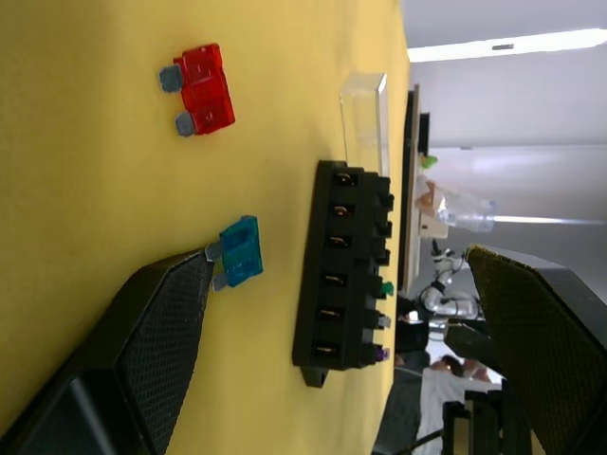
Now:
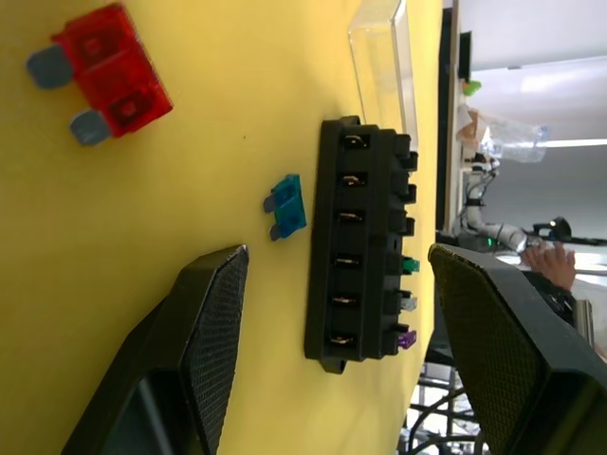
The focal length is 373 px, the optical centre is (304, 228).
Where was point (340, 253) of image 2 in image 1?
[329, 272]
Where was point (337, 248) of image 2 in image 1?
[325, 268]
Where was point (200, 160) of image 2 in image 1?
[238, 169]
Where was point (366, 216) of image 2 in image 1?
[352, 241]
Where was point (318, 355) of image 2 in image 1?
[305, 363]
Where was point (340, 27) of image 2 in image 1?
[335, 89]
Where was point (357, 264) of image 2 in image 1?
[342, 283]
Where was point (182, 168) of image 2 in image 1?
[227, 172]
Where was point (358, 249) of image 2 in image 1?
[344, 269]
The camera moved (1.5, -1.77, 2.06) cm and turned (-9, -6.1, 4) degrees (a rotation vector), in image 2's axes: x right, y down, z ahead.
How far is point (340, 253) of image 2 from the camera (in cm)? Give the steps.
In image 1: (329, 272)
Lens distortion: small
With the camera's turn undone = (329, 272) rotated by (9, 6.1, -4) degrees = (370, 210)
Shift in y = 210 - 253 = -43 px
Pixels from centre = 210 - 228 = -18 px
Depth = (focal length * move down - pixels from centre * move ahead) / shift = (373 * (-1.77) - (-18) * 2.06) / (-43) = (-660.21 - (-37.08)) / (-43) = -623.13 / (-43) = 14.5 cm
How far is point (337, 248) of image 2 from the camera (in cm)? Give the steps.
In image 1: (325, 268)
Lens distortion: small
With the camera's turn undone = (325, 268) rotated by (9, 6.1, -4) degrees = (366, 206)
Shift in y = 206 - 248 = -42 px
Pixels from centre = 206 - 228 = -22 px
Depth = (focal length * move down - pixels from centre * move ahead) / shift = (373 * (-1.77) - (-22) * 2.06) / (-42) = (-660.21 - (-45.32)) / (-42) = -614.89 / (-42) = 14.6 cm
